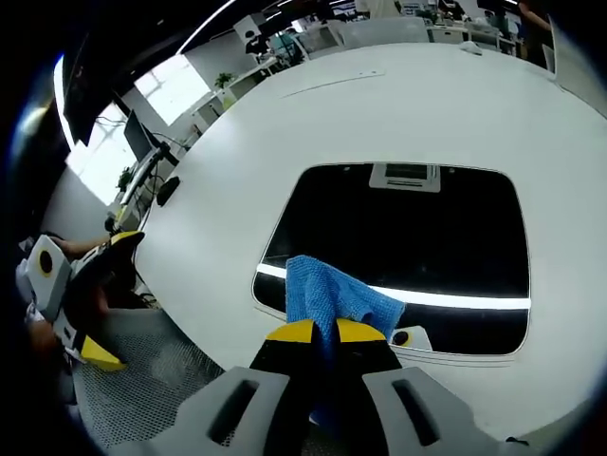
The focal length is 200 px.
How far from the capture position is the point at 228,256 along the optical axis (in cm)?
21.5

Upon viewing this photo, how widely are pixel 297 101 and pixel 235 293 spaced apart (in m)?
0.44

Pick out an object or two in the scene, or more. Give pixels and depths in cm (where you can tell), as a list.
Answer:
- white round table (379, 114): 25.0 cm
- blue cleaning cloth (327, 296): 10.9 cm
- dark rectangular mirror (408, 247)

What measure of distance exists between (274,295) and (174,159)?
1038 millimetres

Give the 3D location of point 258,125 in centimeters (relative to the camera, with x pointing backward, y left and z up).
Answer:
(-41.1, 13.2, 24.8)

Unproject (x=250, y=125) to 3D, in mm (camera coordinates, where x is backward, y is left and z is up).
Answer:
(-440, 162, 268)

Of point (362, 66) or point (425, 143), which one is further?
point (362, 66)

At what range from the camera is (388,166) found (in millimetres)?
185

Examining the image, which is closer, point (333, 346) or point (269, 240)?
point (333, 346)

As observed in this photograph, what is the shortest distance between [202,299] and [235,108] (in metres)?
0.82

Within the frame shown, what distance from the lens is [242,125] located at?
0.47m

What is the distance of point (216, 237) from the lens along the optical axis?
0.798 ft

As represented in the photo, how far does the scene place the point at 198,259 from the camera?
9.35 inches

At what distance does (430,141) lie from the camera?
186 millimetres

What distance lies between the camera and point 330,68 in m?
0.53

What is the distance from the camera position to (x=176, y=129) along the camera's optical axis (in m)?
3.48

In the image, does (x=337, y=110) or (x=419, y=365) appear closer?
(x=419, y=365)

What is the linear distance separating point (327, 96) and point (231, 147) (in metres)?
0.24
